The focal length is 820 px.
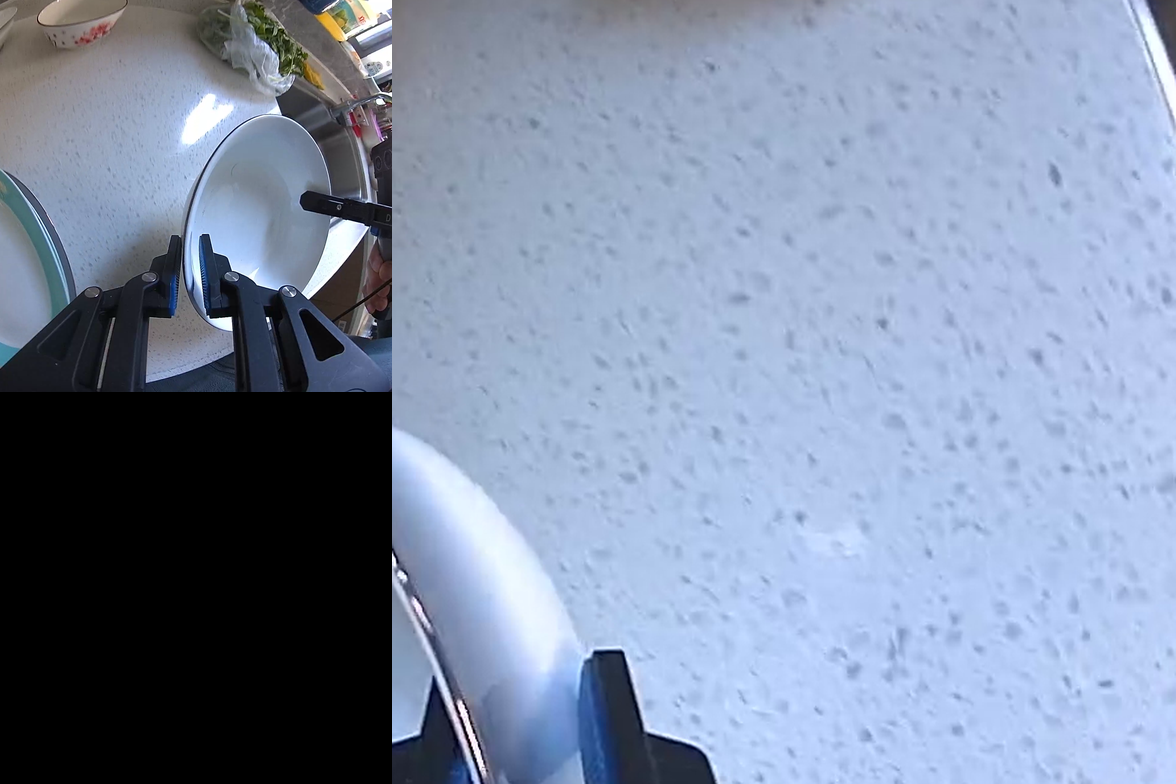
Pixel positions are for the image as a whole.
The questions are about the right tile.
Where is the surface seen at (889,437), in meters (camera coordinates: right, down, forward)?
(0.023, 0.010, 0.176)

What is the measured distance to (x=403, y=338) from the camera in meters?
0.24

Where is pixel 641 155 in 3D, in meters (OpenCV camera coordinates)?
(-0.036, -0.065, 0.213)

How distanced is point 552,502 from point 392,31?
0.681 ft

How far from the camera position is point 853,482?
0.18m

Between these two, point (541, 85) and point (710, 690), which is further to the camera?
point (541, 85)

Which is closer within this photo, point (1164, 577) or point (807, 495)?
point (1164, 577)

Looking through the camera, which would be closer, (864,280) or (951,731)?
(951,731)

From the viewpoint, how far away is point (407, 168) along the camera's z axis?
256 mm

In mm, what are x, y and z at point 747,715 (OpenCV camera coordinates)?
(-6, 74, 179)

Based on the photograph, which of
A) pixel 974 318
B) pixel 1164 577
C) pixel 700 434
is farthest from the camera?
pixel 700 434

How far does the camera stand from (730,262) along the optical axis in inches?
7.79

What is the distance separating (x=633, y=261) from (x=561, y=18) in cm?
9.3

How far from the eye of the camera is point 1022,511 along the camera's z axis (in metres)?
0.16

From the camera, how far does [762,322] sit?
192 millimetres

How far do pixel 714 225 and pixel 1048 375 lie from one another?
90 millimetres

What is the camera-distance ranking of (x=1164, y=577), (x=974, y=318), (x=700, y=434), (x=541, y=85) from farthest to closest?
(x=541, y=85) → (x=700, y=434) → (x=974, y=318) → (x=1164, y=577)

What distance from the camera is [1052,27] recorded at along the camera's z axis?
17.1 centimetres

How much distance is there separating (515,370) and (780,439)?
0.279 ft

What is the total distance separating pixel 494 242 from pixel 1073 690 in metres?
0.20

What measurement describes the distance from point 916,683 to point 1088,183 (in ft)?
0.37

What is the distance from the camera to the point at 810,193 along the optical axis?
0.629 ft

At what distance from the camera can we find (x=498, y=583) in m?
0.11
